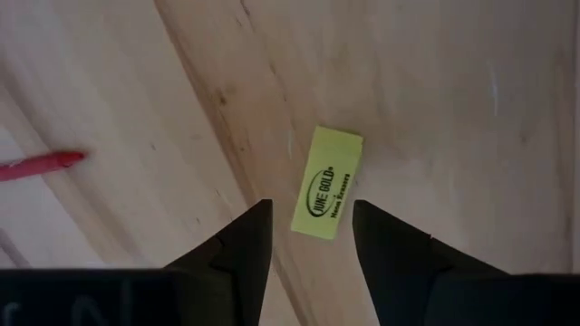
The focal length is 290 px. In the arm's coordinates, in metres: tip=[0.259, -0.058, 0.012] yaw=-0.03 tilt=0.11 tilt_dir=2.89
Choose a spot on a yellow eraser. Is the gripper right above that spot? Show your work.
Yellow eraser: pixel (327, 184)
Spot straight below the gripper: (320, 193)
Offset right in the image: about 0.003 m
Offset up in the image: about 0.005 m
Image right, in the arm's axes = (cos(yaw), sin(yaw)) = (cos(-0.03), sin(-0.03)) = (1.000, -0.030)
Image up, in the arm's axes = (-sin(yaw), cos(yaw)) = (0.030, 1.000)
Move = offset right * image right + offset up * image up = 0.003 * (1.000, -0.030) + 0.005 * (0.030, 1.000) = (0.003, 0.005) m
Target = tip + move = (0.259, -0.058) + (0.003, 0.005) = (0.262, -0.053) m
Length of the move = sqrt(0.003^2 + 0.005^2) = 0.006 m
Lined up (within 0.02 m)? 0.006 < 0.02, so yes
